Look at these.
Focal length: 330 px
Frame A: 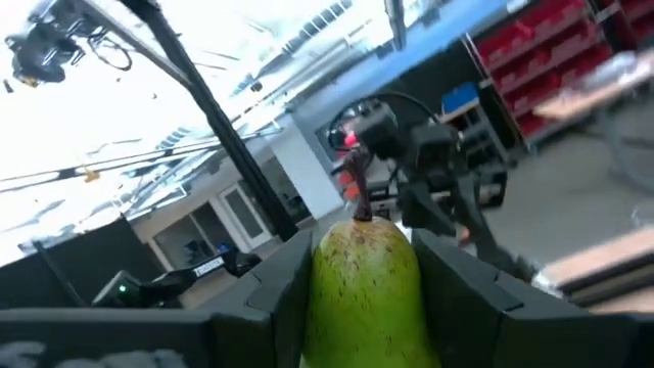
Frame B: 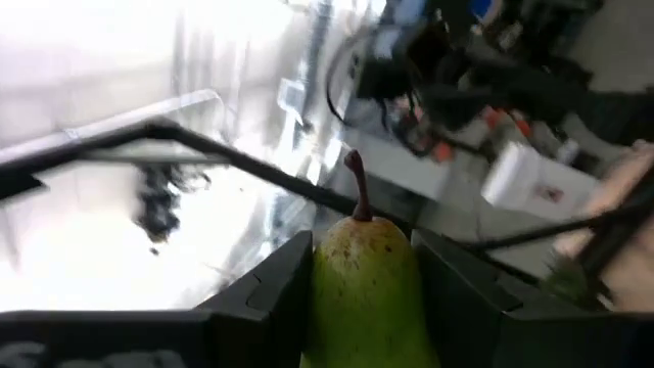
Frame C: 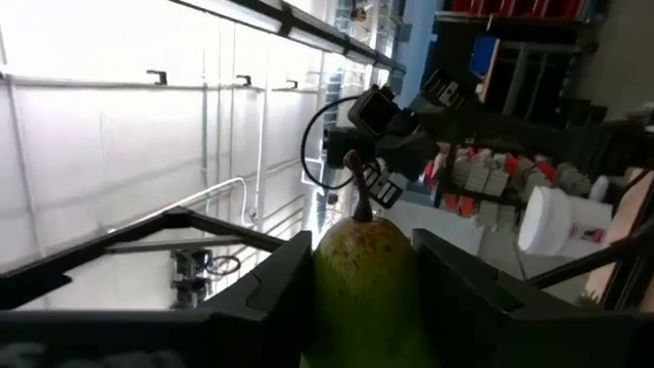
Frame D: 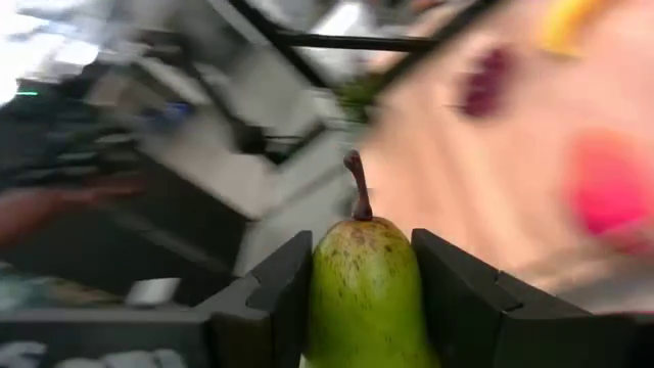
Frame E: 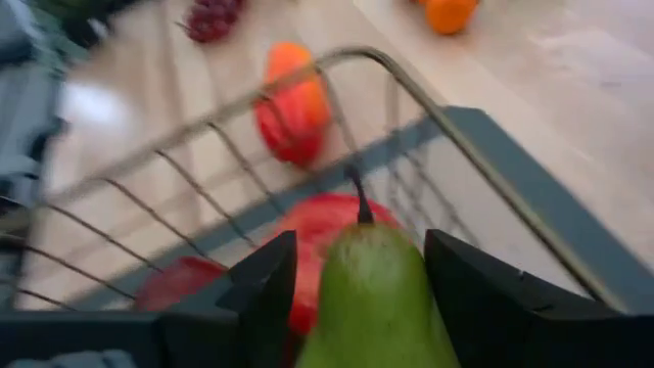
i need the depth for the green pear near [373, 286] Seen from the camera, the green pear near [373, 286] lies at a depth of 0.08 meters.
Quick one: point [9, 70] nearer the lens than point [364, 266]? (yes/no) no
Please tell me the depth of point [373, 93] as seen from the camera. The depth of point [373, 93] is 0.29 meters.
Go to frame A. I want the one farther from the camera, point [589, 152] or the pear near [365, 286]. Given point [589, 152] and the pear near [365, 286], the farther one from the lens is point [589, 152].
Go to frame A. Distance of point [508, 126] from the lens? Point [508, 126] sits 4.02 meters from the camera.
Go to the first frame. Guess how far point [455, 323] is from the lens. Looking through the camera, point [455, 323] is about 0.07 meters away.
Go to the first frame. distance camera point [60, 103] In camera coordinates, point [60, 103] has a depth of 2.64 meters.
